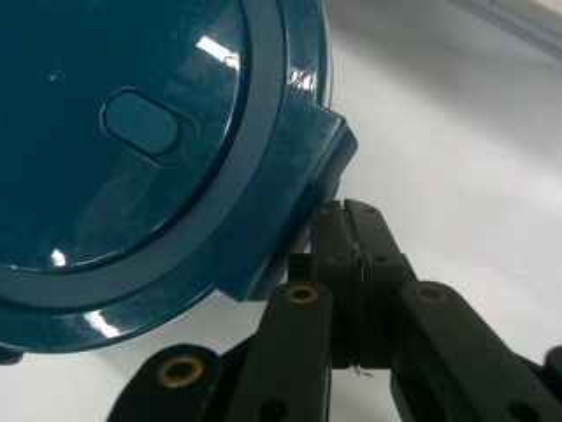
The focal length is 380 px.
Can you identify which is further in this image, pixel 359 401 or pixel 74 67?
pixel 359 401

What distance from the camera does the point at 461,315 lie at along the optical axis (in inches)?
2.47

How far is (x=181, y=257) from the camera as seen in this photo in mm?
96

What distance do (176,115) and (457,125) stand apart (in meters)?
0.109

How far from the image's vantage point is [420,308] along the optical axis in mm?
65

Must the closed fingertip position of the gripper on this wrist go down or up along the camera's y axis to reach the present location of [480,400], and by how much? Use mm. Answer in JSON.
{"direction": "down", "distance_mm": 17}

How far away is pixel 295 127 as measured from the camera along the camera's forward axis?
9.1 cm

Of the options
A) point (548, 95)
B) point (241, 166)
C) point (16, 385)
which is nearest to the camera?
point (241, 166)

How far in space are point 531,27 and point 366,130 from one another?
7.4 centimetres

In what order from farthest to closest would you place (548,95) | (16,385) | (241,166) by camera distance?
1. (16,385)
2. (548,95)
3. (241,166)

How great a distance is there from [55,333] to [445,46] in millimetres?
168

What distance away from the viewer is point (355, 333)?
0.077 m

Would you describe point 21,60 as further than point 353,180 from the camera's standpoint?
No

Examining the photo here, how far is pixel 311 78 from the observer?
3.60 inches

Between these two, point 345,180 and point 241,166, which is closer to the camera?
point 241,166

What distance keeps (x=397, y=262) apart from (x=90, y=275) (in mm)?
77

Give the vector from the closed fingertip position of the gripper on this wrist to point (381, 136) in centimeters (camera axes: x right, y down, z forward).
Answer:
(2.4, -3.7, 4.4)

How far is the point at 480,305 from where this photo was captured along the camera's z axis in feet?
0.453

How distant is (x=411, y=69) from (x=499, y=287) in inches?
3.70

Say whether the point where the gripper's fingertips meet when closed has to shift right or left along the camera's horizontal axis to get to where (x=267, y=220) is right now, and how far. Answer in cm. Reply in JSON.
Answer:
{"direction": "left", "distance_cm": 2.1}

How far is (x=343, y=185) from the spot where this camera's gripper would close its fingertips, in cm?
5.0

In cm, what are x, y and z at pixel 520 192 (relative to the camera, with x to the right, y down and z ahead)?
(9.2, -0.7, 13.9)

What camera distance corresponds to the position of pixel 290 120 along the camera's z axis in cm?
9.2

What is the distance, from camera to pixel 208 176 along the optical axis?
0.315ft

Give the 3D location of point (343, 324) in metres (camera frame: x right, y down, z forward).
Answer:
(0.013, 0.023, 0.077)

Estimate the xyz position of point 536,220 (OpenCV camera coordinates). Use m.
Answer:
(0.096, 0.004, 0.136)

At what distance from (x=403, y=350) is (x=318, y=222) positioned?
3.5cm
